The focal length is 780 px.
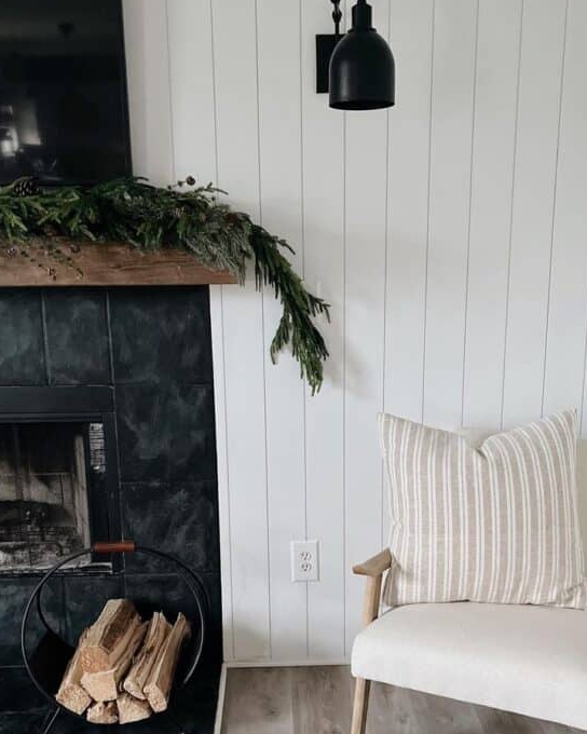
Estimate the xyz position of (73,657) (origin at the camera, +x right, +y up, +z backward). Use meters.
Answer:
(-0.67, -0.88, -2.29)

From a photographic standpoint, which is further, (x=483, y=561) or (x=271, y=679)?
(x=271, y=679)

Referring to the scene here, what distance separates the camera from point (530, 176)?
2.40 metres

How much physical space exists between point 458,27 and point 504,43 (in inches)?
5.6

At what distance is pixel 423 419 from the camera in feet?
8.11

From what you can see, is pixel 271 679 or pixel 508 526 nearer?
pixel 508 526

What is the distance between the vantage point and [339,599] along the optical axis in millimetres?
2528

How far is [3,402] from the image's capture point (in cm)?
238

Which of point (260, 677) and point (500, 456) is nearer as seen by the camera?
point (500, 456)

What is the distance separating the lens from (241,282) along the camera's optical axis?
2.29 meters

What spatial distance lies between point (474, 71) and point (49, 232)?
1300 millimetres

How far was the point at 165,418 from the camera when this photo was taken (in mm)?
2436

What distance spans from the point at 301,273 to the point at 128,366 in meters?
0.60

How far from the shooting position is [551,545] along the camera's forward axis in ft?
6.69

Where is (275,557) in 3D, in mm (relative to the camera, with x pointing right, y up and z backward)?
(-58, -622, -2502)

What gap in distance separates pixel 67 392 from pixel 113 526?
1.50 ft

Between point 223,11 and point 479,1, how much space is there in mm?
727

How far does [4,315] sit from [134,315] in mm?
385

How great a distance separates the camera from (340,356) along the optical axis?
2.45 meters

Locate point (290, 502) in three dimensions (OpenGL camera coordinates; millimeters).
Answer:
(-9, -437, -2486)

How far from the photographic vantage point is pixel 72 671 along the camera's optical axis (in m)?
2.17
